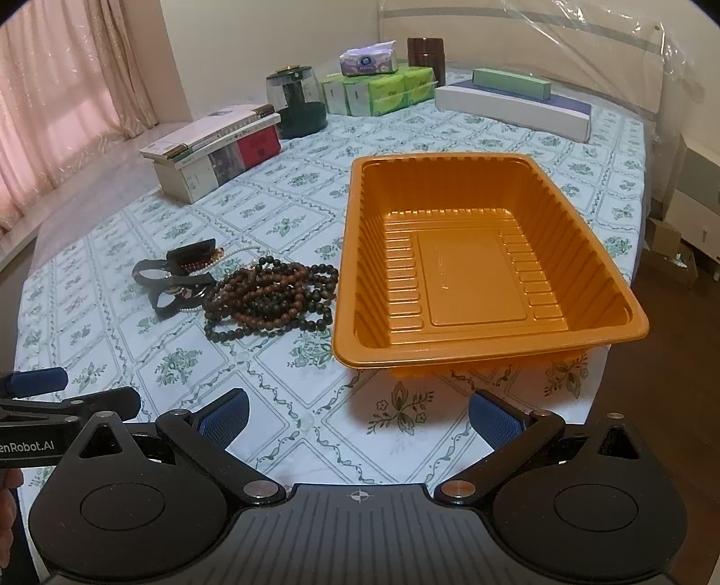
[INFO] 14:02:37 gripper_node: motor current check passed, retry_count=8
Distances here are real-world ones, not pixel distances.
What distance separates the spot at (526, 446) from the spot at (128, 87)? A straight line from the spot at (526, 446) to the spot at (128, 87) would be 216.0 cm long.
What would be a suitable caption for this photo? A robot gripper reaches over a patterned tabletop holding a plastic tray, strings of beads and assorted boxes.
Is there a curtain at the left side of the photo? Yes, a pinkish curtain hangs at the upper left.
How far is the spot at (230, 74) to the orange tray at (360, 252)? The straight-line distance between the spot at (230, 74) and the orange tray at (360, 252) is 140.6 cm.
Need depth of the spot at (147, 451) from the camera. The range from the camera to the spot at (147, 451) is 7.3 cm.
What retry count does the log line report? 8 retries
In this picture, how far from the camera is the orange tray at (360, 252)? Seen from the camera, the orange tray at (360, 252) lies at a depth of 24.6 cm.
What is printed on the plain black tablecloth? The tablecloth isn't plain black; it is pale with a green leafy pattern and a lattice of lines.
